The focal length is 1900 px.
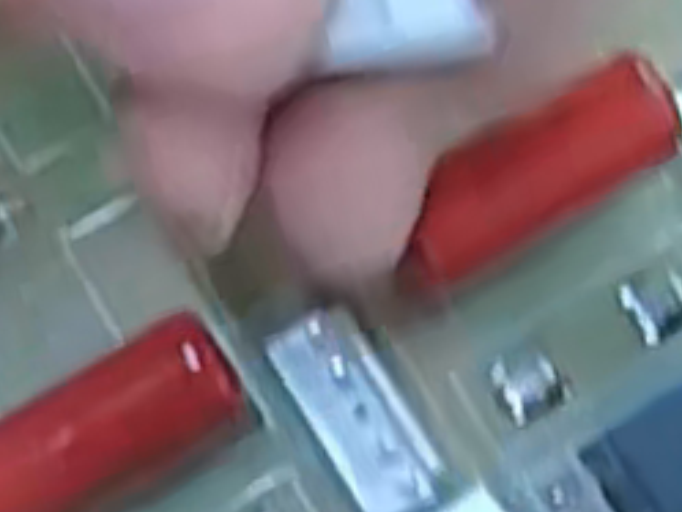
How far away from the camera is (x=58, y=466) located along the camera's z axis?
16.4cm

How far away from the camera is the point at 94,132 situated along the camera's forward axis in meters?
0.185

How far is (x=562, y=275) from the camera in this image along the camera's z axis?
184 millimetres

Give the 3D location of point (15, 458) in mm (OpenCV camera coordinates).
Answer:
(-28, 17, 163)

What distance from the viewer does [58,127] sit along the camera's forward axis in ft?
0.607

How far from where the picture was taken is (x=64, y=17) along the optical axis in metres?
0.130

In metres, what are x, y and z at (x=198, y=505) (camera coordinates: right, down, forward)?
(-0.013, 0.024, 0.180)

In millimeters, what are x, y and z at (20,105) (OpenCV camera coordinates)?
(-31, -15, 185)

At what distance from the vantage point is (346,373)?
177 mm

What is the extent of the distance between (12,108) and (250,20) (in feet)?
0.200

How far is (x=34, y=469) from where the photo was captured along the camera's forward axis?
6.43 inches

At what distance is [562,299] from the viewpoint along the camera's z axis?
0.603ft

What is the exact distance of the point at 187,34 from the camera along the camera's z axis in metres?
0.130
